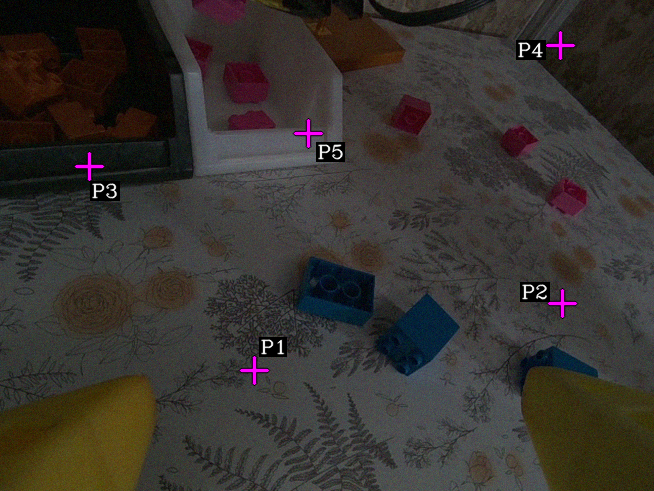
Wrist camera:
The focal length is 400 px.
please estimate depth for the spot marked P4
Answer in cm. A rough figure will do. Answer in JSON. {"answer_cm": 75}
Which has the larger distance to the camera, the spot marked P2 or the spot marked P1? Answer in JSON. {"answer": "spot marked P2"}
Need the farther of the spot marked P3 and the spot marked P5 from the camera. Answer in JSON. {"answer": "spot marked P5"}
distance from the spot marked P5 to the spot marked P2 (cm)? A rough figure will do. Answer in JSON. {"answer_cm": 28}
